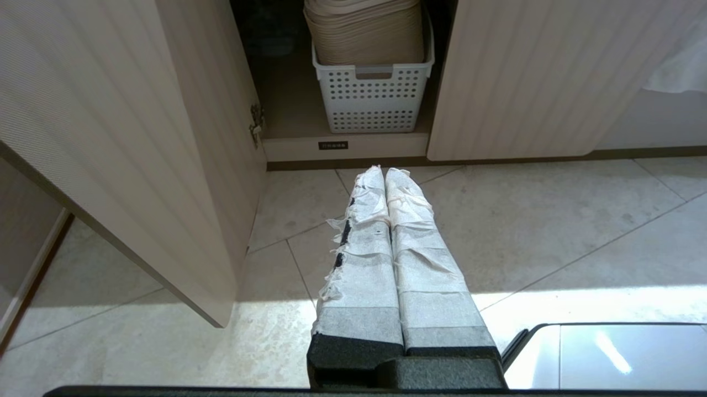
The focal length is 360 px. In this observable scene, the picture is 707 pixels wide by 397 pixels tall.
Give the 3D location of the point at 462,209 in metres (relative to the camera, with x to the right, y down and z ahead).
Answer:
(0.266, 0.020, 0.872)

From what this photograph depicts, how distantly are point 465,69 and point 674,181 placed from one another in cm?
66.9

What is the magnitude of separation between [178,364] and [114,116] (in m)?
0.52

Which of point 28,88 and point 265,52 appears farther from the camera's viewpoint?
point 265,52

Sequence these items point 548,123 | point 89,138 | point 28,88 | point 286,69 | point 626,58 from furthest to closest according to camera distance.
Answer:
1. point 286,69
2. point 548,123
3. point 626,58
4. point 89,138
5. point 28,88

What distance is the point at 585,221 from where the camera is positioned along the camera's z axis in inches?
33.04

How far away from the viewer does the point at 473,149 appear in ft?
2.84

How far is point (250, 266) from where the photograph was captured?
2.637 ft

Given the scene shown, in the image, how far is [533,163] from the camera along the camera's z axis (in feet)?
3.10

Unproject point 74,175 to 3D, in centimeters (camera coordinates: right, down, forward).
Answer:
(-25.4, -2.4, 32.3)

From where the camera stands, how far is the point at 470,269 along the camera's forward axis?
78.3cm

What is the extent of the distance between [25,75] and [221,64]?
0.38 meters

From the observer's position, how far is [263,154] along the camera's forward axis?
862mm

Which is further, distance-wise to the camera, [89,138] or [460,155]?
[460,155]

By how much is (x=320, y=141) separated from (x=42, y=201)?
648 millimetres

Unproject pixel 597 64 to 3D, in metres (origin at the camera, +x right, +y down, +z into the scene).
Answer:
(0.466, -0.262, 0.676)

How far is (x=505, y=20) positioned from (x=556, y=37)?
0.353 feet

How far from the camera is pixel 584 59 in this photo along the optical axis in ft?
2.19

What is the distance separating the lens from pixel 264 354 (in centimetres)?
69.4

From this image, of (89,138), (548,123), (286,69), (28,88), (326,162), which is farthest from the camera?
(286,69)

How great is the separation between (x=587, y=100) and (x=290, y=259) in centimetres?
72.9

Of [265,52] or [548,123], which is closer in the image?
[548,123]

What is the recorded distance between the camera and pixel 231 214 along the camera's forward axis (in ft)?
2.26
